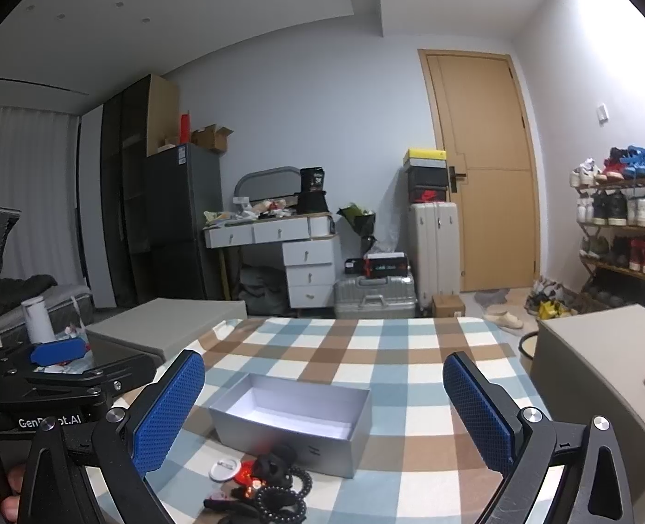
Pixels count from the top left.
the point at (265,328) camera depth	0.73 m.
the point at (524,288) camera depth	2.00 m.
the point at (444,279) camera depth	1.68 m.
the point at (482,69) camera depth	1.78 m.
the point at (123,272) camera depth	2.32 m.
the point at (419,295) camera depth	1.72 m.
